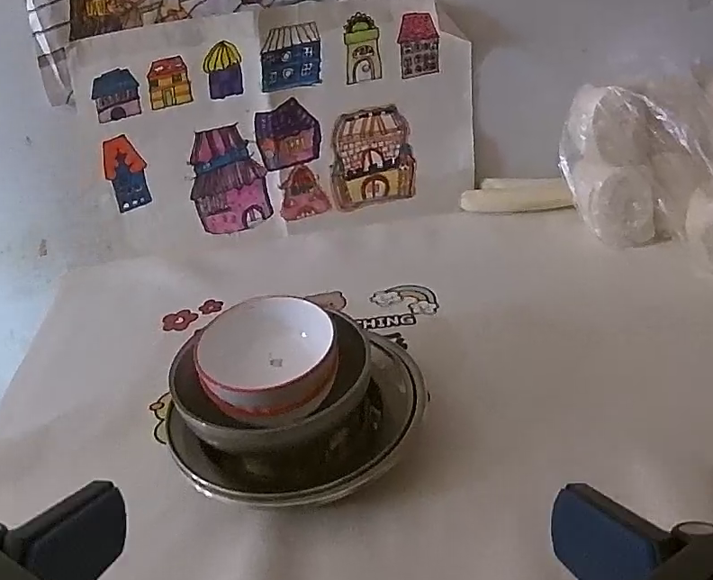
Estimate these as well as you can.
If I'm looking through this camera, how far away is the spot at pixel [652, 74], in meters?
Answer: 0.533 m
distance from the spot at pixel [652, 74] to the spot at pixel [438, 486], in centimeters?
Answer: 40.4 cm
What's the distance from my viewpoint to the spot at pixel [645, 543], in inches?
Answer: 3.6 in
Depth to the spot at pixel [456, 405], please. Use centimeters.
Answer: 44.5 cm
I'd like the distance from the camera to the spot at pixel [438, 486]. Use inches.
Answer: 15.3 in
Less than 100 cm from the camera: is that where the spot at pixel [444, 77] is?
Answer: yes
